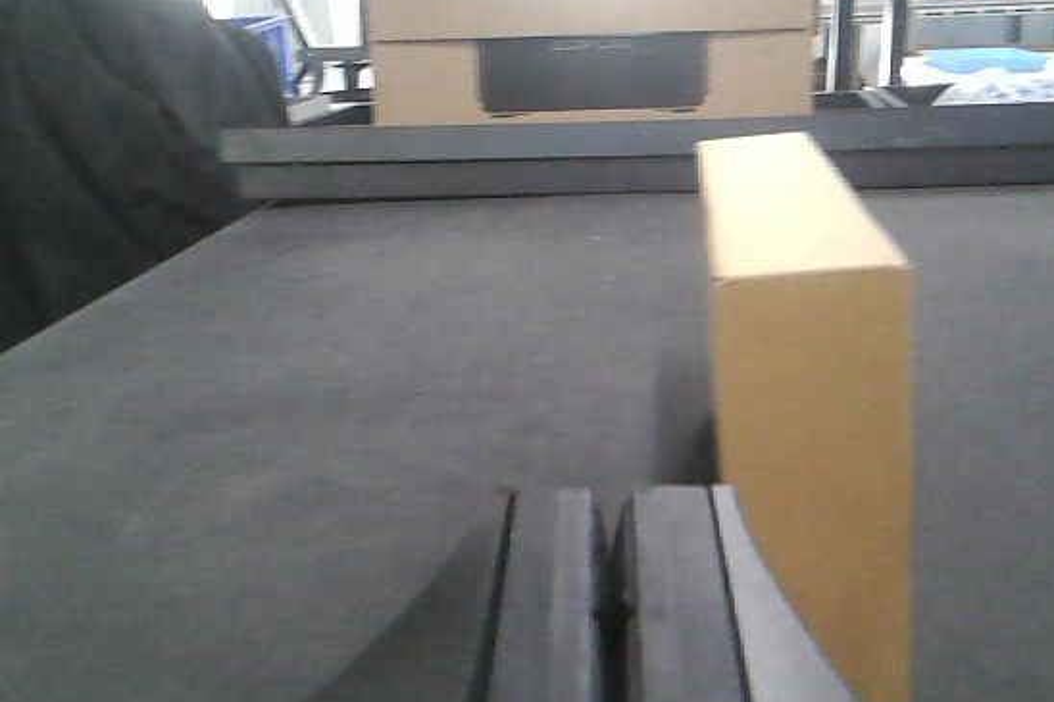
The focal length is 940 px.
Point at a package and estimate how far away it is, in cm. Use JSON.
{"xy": [810, 283], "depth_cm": 24.6}
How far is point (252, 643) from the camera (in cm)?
34.9
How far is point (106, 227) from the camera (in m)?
1.089
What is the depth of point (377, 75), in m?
1.000
